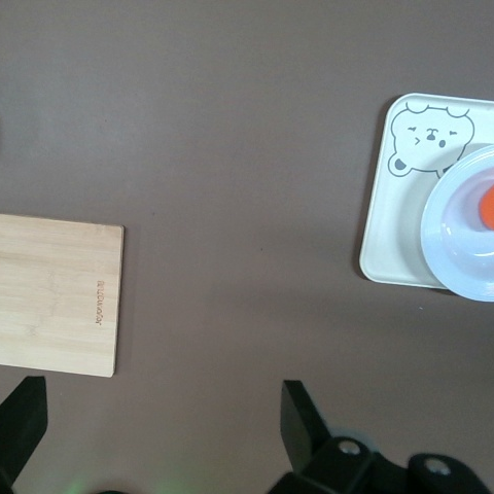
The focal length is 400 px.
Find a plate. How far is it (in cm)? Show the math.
Pixel: (468, 256)
Edge pixels: (468, 154), (468, 297)
Size in the image = 297 - 154 = 143 px
Physical size ~ 20.6 cm
Depth = focal length * physical size / size in the image = 400 * 20.6 / 143 = 57.6 cm
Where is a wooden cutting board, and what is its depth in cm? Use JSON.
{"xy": [34, 282], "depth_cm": 59.5}
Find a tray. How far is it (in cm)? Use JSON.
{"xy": [431, 131], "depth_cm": 55.4}
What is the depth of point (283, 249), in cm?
59.1
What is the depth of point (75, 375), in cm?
63.4
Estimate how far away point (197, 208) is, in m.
0.582
